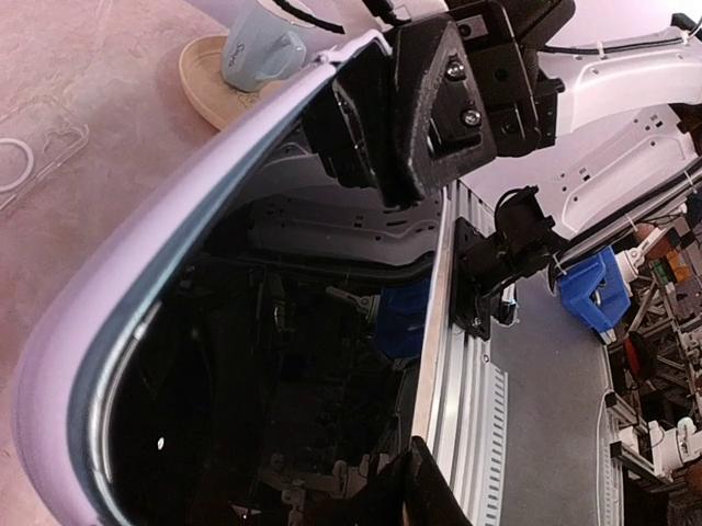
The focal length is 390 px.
Query: Find the distance between pixel (262, 126) and the camera. [millimetres]
Result: about 65 mm
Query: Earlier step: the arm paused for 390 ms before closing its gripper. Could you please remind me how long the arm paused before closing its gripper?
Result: 390 ms
Query: I want to know how far pixel (572, 139) is from the camera. [millimetres]
Result: about 559 mm
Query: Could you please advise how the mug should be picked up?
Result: Grip it gently by its handle or sides and keep it upright in case there is liquid inside.
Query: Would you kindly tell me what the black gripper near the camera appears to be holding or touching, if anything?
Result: A glossy dark panel with a lilac rim
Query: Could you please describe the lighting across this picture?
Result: The lighting is uneven, with a bright pinkish tabletop and much darker areas in the glossy panel and at the lower right.
Query: Estimate how far from the lens the spot at (34, 136) is. [millimetres]
Result: about 233 mm
